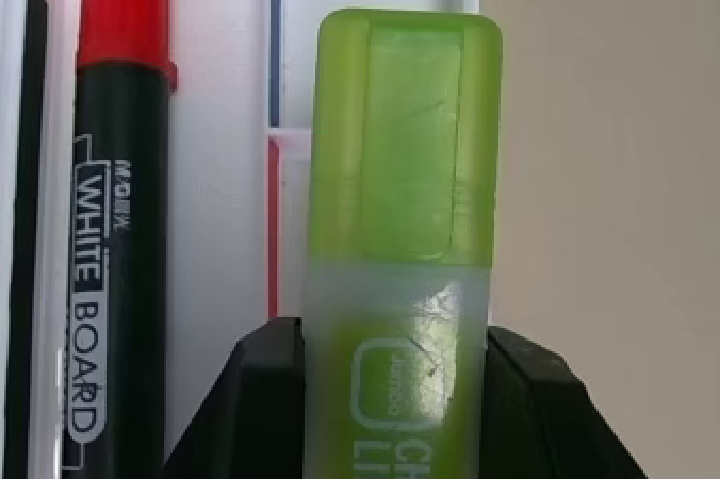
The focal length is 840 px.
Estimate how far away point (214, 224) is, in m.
0.159
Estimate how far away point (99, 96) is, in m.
0.156
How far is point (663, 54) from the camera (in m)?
0.158
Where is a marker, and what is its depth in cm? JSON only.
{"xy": [126, 73], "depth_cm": 15.7}
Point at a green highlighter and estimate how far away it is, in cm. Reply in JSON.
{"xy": [405, 84], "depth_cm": 10.7}
